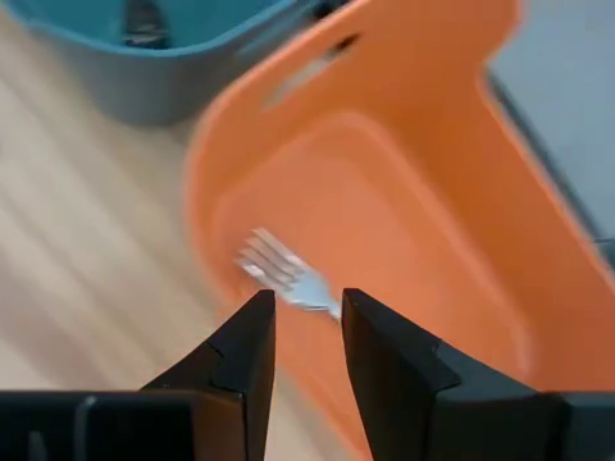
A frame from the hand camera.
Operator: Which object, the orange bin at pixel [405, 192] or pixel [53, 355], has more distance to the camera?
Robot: the orange bin at pixel [405, 192]
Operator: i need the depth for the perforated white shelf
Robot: perforated white shelf not visible
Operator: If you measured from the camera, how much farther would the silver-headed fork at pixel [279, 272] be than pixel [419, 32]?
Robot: 1.7 inches
